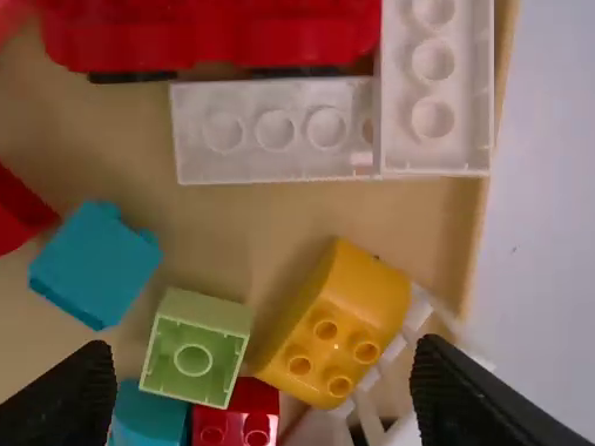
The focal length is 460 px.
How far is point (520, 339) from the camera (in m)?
0.183
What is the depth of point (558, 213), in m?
0.167
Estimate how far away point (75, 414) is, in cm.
7.6
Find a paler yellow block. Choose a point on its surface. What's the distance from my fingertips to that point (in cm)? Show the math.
Where the fingertips would meet: pixel (264, 364), depth ≈ 9.5 cm
Paler yellow block: pixel (335, 331), depth ≈ 15.5 cm
Ahead = object depth − fingertip depth = 15.5 − 9.5 = 6.0 cm
Right of the fingertips ≈ 2.4 cm
Down from the fingertips ≈ 1.1 cm
Straight-line distance = √(ahead² + right² + down²) = √(6.0² + 2.4² + 1.1²) = 6.6 cm
